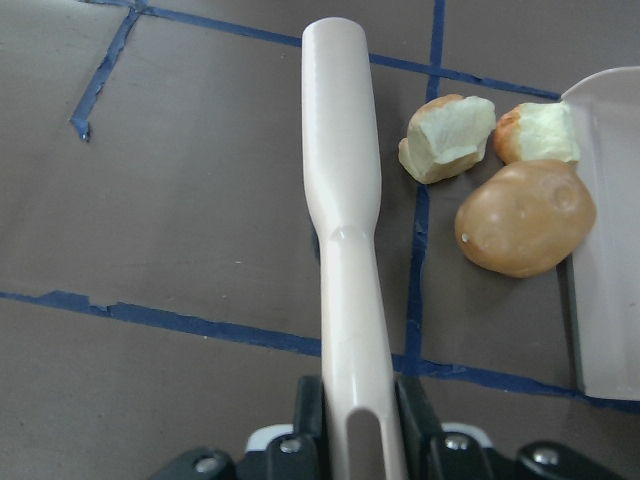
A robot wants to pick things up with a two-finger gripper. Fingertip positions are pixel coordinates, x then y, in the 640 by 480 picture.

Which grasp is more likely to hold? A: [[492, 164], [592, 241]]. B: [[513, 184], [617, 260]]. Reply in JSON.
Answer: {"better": "A", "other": "finger_hits_object"}

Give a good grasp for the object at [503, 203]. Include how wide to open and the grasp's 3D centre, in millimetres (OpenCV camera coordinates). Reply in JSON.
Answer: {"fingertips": [[469, 177], [570, 276]], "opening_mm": 86, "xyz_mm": [122, -10, 290]}

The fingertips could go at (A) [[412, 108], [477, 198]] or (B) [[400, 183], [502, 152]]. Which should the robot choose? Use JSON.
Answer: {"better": "B", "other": "blocked"}

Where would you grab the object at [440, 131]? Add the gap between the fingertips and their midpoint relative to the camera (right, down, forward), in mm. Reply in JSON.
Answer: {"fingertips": [[414, 109], [466, 181]], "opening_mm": 66, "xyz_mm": [81, -67, 320]}

